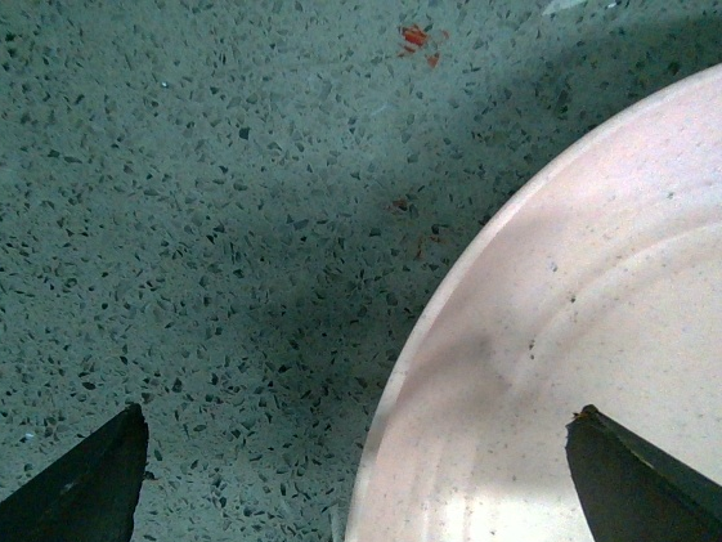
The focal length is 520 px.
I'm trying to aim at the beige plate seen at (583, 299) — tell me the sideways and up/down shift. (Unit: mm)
right by 56; up by 12
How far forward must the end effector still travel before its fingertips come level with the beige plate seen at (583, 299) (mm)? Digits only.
30
